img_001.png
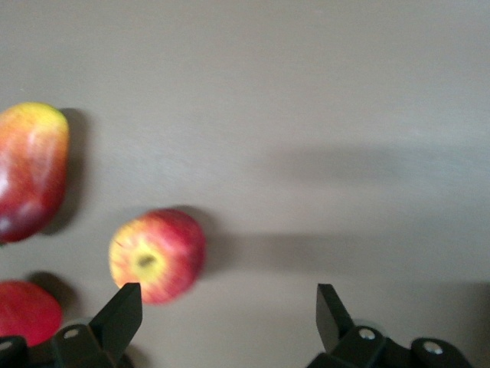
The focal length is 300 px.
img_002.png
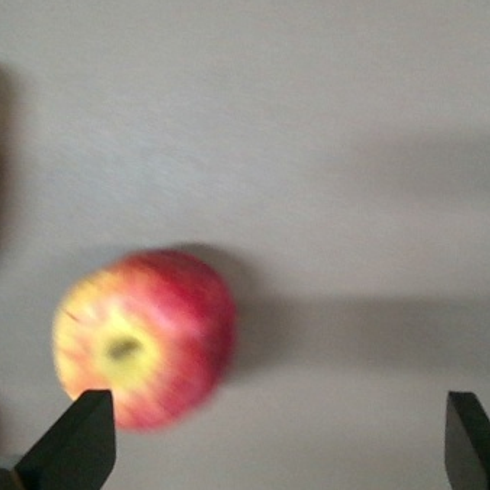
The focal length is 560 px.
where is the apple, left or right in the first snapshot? Left.
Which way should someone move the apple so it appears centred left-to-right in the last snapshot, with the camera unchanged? Right.
